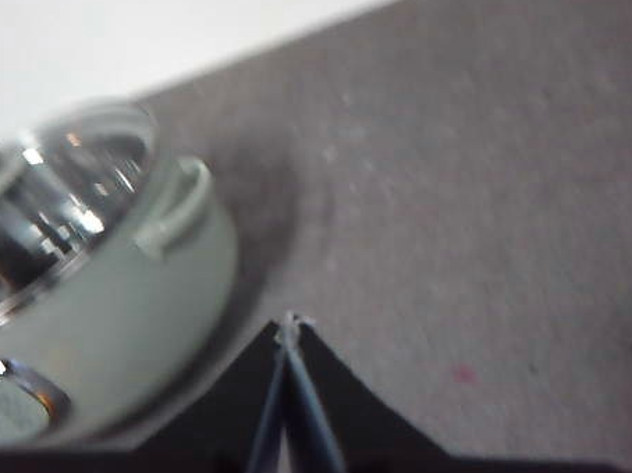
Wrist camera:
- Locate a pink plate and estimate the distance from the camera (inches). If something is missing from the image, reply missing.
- missing
